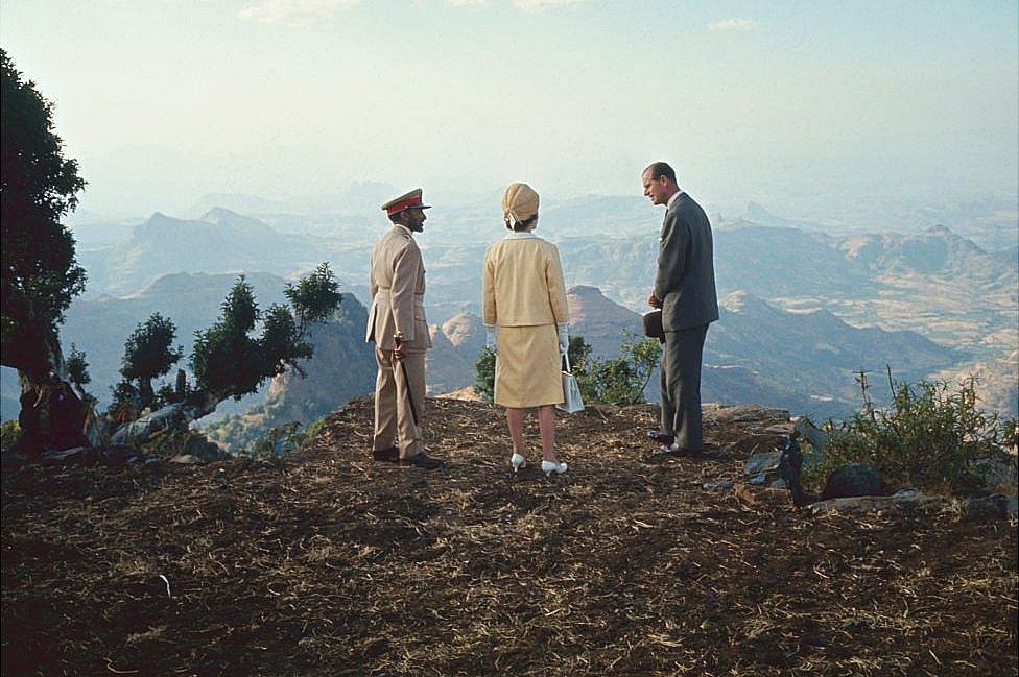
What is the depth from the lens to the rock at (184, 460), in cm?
759.4
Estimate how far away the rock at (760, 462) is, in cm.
684.0
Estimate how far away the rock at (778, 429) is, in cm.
853.9
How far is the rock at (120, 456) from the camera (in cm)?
718.8
